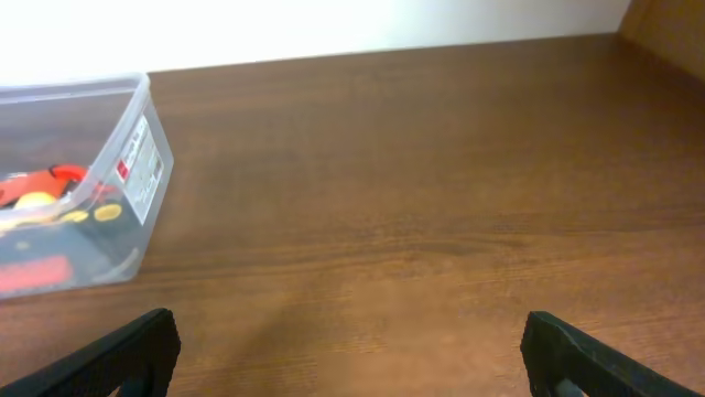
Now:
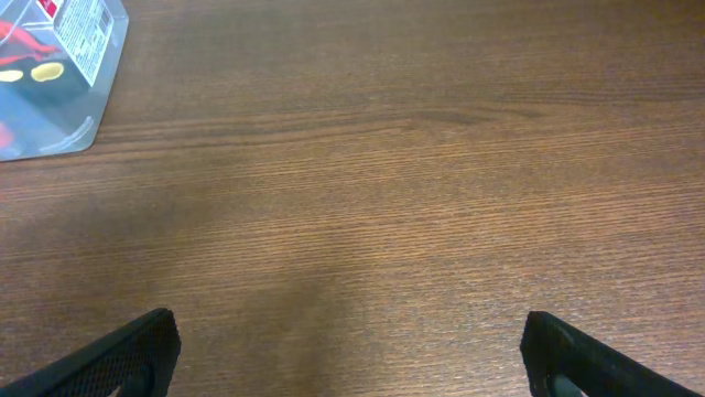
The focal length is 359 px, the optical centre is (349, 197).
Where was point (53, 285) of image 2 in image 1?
out of view
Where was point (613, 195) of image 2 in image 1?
[596, 324]
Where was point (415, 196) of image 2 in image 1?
[417, 325]
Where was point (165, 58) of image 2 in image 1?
[202, 194]
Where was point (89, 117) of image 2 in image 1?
[136, 248]
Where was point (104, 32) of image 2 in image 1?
[156, 177]
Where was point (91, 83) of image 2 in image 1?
[142, 221]
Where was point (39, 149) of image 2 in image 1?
[91, 279]
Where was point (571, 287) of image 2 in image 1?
out of view
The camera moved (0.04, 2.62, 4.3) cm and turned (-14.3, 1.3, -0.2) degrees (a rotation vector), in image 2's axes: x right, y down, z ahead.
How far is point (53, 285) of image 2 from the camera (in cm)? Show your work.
In image 1: out of view, so can't triangulate
Depth by eye ≈ 20.1 cm
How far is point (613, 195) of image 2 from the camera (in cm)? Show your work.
In image 1: (596, 324)
Lens distortion: small
Without the rotation = (596, 324) rotated by (14.3, -1.3, 0.2) degrees = (571, 229)
Shift in x = 571 - 613 = -42 px
Pixels from centre = 571 - 349 = 222 px
Depth = (focal length × move right - pixels from centre × move ahead) / shift = (359 × 0.04 - 222 × 4.3) / (-42) = (14.36 - 954.6) / (-42) = -940.24 / (-42) = 22.4 cm
